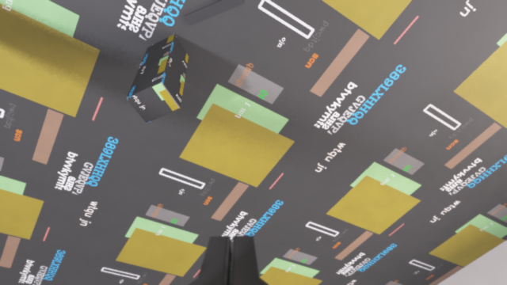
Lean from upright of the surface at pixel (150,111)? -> Around 90 degrees
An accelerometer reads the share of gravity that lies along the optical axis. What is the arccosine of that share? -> Around 38 degrees
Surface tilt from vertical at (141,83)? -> Around 0 degrees
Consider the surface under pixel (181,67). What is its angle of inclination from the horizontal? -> Around 90 degrees
